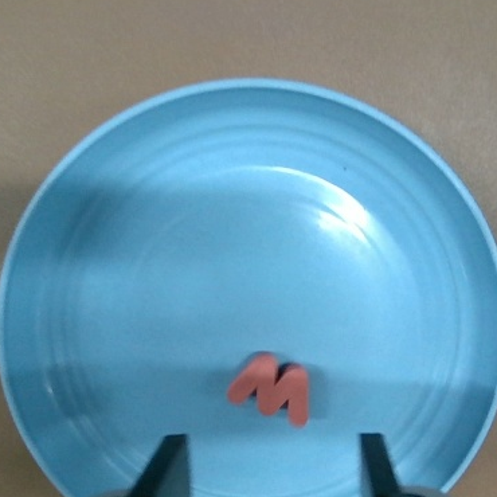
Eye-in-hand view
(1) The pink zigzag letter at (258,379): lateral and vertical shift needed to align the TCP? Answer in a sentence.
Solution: Getting the TCP in line with the pink zigzag letter at (258,379) takes 0.4 in left and 0.3 in up.
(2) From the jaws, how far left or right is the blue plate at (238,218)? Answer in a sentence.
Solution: The lateral move that lines the hand up with the blue plate at (238,218) is 0.7 in left.
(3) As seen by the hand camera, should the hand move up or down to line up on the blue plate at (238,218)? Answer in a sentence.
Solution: To line up on the blue plate at (238,218), the camera view shows the gripper should go up.
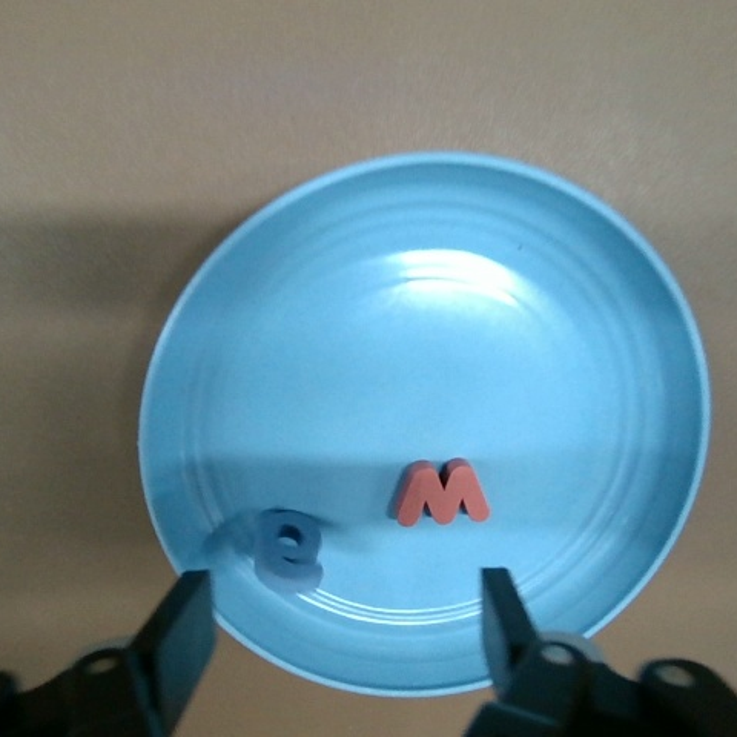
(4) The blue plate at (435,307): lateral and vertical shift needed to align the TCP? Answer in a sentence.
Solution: Getting the TCP in line with the blue plate at (435,307) takes 1.1 in right and 3.0 in up.
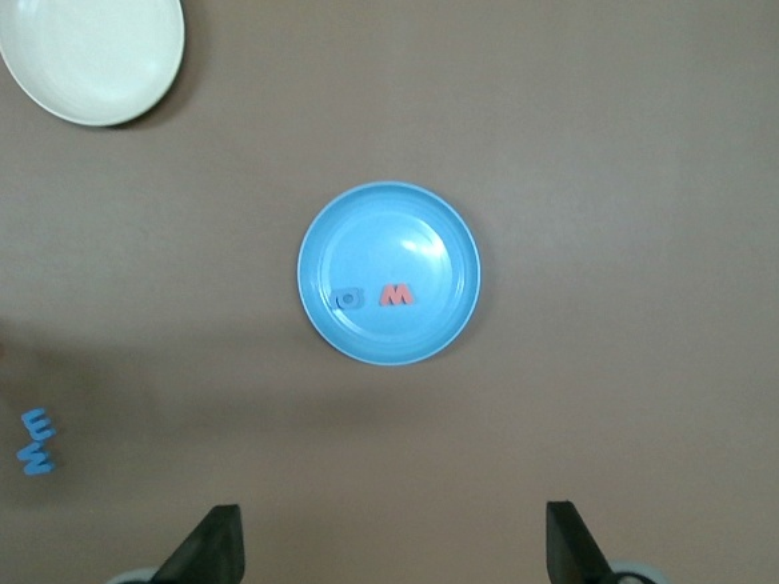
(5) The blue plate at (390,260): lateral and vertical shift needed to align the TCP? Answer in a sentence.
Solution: Getting the TCP in line with the blue plate at (390,260) takes 1.1 in left and 3.1 in up.
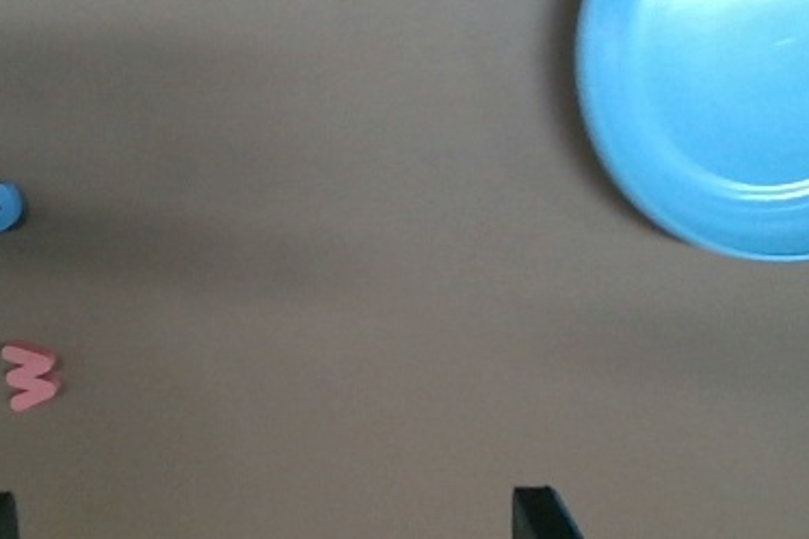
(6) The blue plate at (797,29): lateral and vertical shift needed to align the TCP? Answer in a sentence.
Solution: Getting the TCP in line with the blue plate at (797,29) takes 8.9 in right and 4.3 in up.
